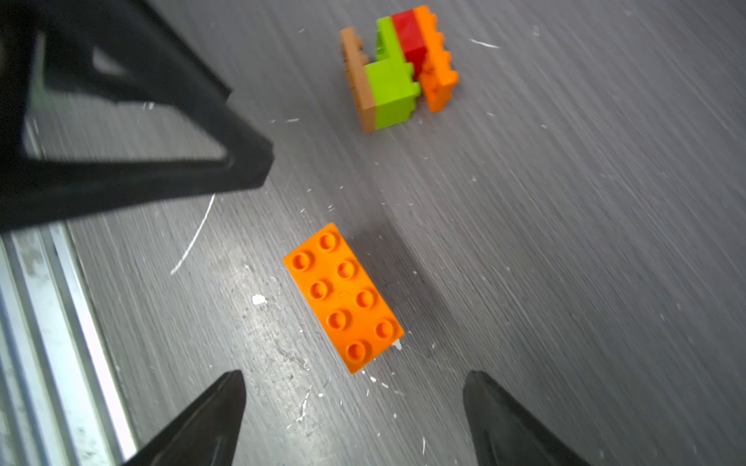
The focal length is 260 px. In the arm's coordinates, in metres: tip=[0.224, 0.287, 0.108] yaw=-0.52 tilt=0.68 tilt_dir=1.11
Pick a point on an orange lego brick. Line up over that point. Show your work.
Orange lego brick: at (361, 326)
Spot straight below the gripper: (367, 366)
Error right in the picture ≈ -0.004 m
Error up in the picture ≈ 0.016 m
Picture right, in the arm's axes = (cos(yaw), sin(yaw)) = (cos(-0.52), sin(-0.52)) = (0.868, -0.497)
Picture up, in the arm's axes = (-sin(yaw), cos(yaw)) = (0.497, 0.868)
Move = error right * picture right + error up * picture up = -0.004 * (0.868, -0.497) + 0.016 * (0.497, 0.868) = (0.004, 0.016) m
New position = tip + move = (0.224, 0.287) + (0.004, 0.016) = (0.228, 0.303) m
Distance to move = sqrt(0.004^2 + 0.016^2) = 0.016 m
Already lined up (within 0.02 m)? 0.016 < 0.02, so yes
